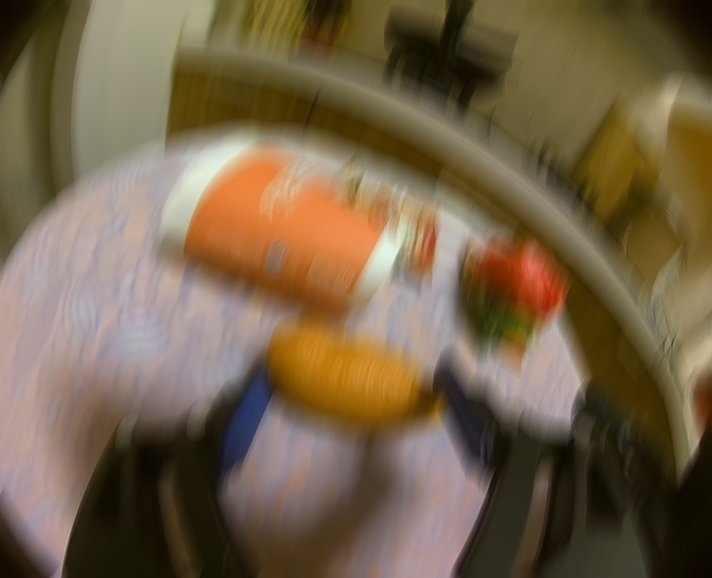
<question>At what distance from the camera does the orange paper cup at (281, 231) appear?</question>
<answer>Maybe 12.0 centimetres.</answer>
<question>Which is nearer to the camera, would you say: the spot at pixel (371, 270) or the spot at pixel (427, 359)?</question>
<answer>The spot at pixel (371, 270) is nearer the lens.</answer>
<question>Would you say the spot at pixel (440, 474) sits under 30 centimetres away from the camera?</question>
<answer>Yep.</answer>
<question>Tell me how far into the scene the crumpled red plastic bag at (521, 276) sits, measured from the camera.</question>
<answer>About 17.3 centimetres.</answer>
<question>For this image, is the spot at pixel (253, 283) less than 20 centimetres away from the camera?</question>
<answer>Yep.</answer>
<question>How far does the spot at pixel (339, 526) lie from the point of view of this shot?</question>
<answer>Approximately 8.8 centimetres.</answer>
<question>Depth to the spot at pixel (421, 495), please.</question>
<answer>The depth is 11.0 centimetres.</answer>
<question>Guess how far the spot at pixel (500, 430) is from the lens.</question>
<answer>About 7.0 centimetres from the camera.</answer>
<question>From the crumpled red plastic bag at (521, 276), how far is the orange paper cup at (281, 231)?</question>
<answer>I get 16.5 centimetres.</answer>
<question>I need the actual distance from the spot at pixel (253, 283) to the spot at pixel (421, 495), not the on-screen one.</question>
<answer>About 14.8 centimetres.</answer>
